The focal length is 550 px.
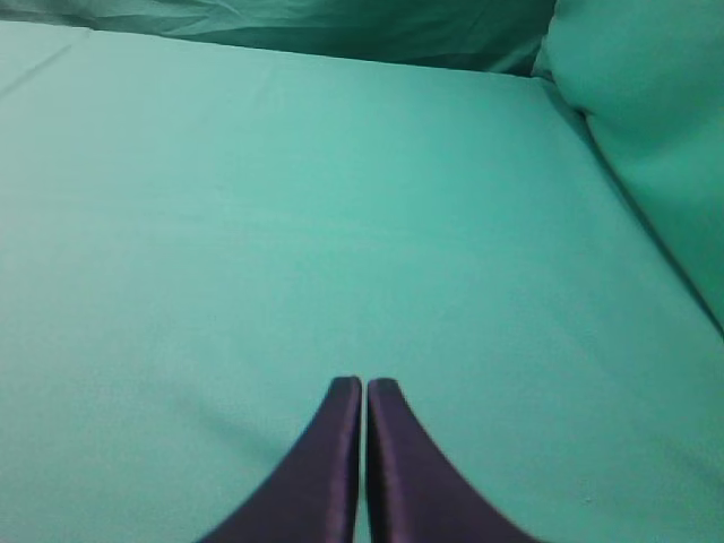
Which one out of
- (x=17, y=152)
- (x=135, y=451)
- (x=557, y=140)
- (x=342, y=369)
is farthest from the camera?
(x=557, y=140)

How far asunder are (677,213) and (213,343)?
292 millimetres

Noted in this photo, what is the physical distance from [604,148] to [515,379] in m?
0.25

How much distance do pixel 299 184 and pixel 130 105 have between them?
0.19 m

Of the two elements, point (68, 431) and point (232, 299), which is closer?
point (68, 431)

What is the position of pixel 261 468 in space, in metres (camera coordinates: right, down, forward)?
(-0.044, 0.094, 0.240)

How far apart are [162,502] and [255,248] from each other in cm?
16.2

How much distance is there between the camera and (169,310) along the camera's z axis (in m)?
0.30

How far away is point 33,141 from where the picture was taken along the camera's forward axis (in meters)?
0.43

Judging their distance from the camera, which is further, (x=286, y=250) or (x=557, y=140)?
(x=557, y=140)

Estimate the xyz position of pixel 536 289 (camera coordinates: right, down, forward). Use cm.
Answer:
(10.5, 2.3, 33.8)

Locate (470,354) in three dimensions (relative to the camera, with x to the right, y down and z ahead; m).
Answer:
(0.056, 0.055, 0.296)

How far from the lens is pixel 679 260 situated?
13.74 inches

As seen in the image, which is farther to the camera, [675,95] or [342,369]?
[675,95]

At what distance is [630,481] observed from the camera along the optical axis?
0.25 m

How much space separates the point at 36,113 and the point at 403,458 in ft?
1.60

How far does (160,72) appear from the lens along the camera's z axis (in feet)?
1.75

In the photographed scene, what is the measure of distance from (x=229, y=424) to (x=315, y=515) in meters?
0.20

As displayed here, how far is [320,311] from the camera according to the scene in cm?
31.2

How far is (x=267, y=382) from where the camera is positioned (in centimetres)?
27.4

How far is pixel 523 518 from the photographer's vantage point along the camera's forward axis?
0.23 m

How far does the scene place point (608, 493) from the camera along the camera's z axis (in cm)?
24.3

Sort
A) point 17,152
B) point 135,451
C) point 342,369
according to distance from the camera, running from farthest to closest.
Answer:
point 17,152 → point 342,369 → point 135,451
